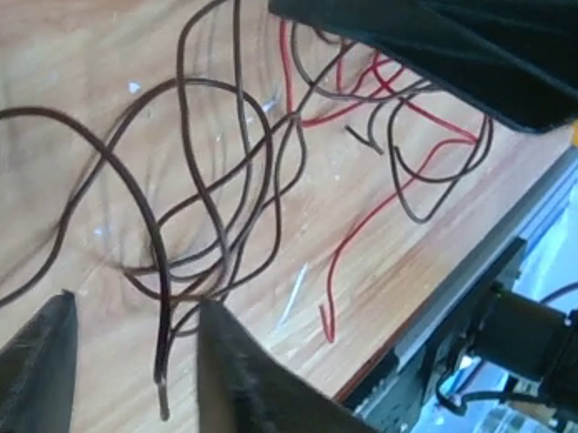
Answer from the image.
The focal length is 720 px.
range to the surface at (x=323, y=388) ... 16.2 inches.
the surface at (x=392, y=162) depth value ... 14.4 inches.
the surface at (x=24, y=119) depth ... 6.1 inches.
the surface at (x=182, y=353) range from camera ... 10.1 inches.
the surface at (x=37, y=393) z distance from camera ... 3.5 inches.
direct distance the surface at (x=323, y=388)–the surface at (x=37, y=393) ... 13.2 inches.
the surface at (x=493, y=84) observed depth ... 7.9 inches.
straight-line distance the surface at (x=462, y=20) to the surface at (x=182, y=353) ... 5.7 inches.
